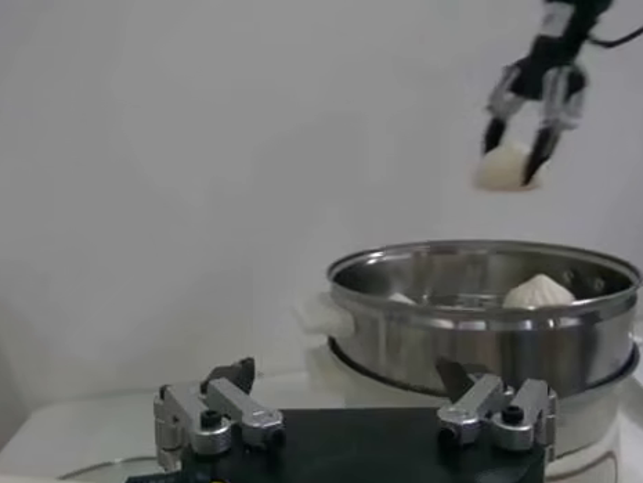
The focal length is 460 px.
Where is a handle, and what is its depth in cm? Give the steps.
Location: (324, 319)
Edge pixels: (310, 334), (338, 305)
Size in pixels = √((338 - 310)² + (334 - 305)²) = 40 px
Real size ≈ 3.8 cm
Distance = focal length × real size / size in pixels = 460 × 3.8 / 40 = 43.7 cm
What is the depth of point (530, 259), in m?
0.537
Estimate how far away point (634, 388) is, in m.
0.621
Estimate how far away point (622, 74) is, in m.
0.769
